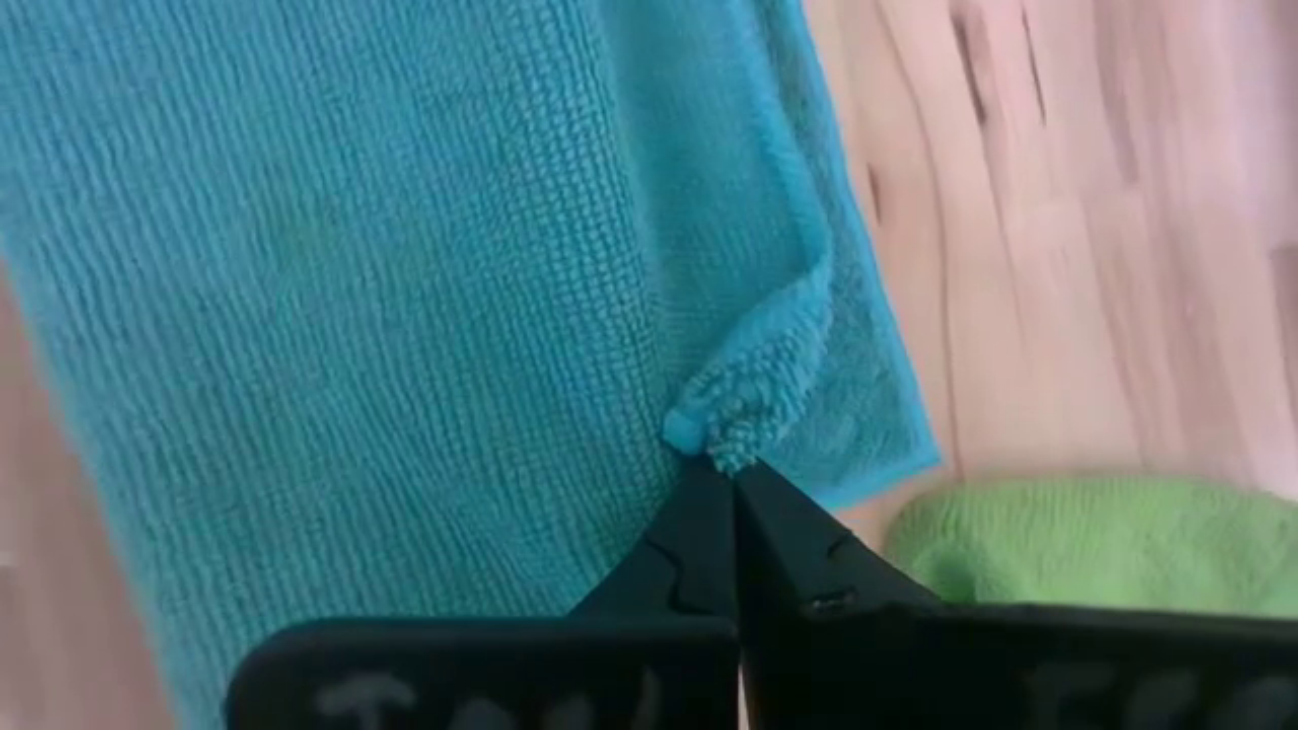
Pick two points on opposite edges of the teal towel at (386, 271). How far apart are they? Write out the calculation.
Actual size ≈ 15.3 cm
Opposite edges: (51, 381), (832, 125)
Apparent size = √((832 - 51)² + (381 - 125)²) = 822 px
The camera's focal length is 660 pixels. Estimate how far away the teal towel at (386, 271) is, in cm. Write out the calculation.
Distance from the camera = focal length × actual size / apparent size = 660 × 15.3 / 822 = 12.3 cm
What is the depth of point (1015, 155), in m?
0.167
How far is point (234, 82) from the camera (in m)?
0.111
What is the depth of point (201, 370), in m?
0.108
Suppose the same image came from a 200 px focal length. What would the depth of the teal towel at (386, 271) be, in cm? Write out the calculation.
Distance from the camera = focal length × actual size / apparent size = 200 × 15.3 / 822 = 3.7 cm
